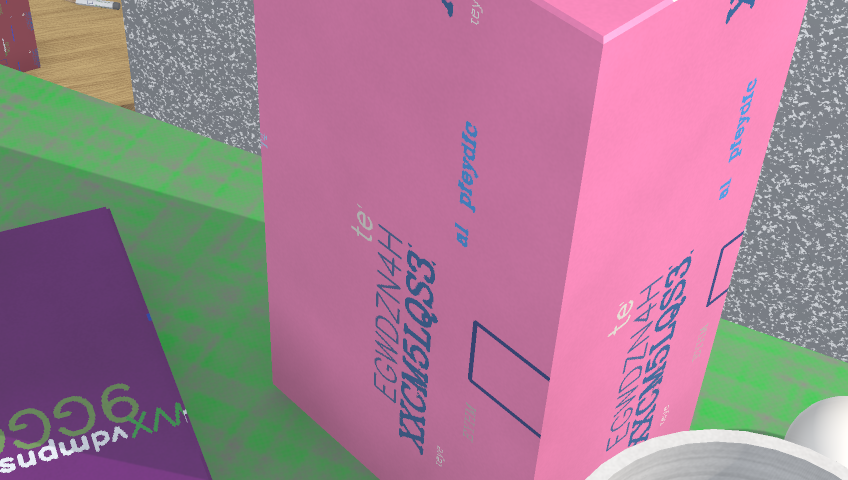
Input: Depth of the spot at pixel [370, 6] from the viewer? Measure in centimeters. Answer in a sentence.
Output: From the viewpoint of this photo, the spot at pixel [370, 6] is 27.4 centimetres away.
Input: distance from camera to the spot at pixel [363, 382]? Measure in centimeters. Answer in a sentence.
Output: The camera sees the spot at pixel [363, 382] at a depth of 35.2 centimetres.
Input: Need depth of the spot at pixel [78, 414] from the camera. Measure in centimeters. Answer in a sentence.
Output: The distance from the camera to the spot at pixel [78, 414] comes out to 35.4 centimetres.
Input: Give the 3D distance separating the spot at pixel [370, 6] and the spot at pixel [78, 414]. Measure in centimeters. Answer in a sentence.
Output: The real-world distance between the spot at pixel [370, 6] and the spot at pixel [78, 414] is approximately 14.1 centimetres.
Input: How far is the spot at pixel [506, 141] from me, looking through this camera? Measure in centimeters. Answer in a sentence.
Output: The spot at pixel [506, 141] is at a depth of 26.2 centimetres.
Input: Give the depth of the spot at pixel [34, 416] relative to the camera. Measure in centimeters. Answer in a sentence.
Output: The photo places the spot at pixel [34, 416] at a depth of 35.3 centimetres.
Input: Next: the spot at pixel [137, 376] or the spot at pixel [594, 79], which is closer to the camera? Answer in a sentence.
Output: Of the spot at pixel [137, 376] and the spot at pixel [594, 79], nearest the camera position is the spot at pixel [594, 79].
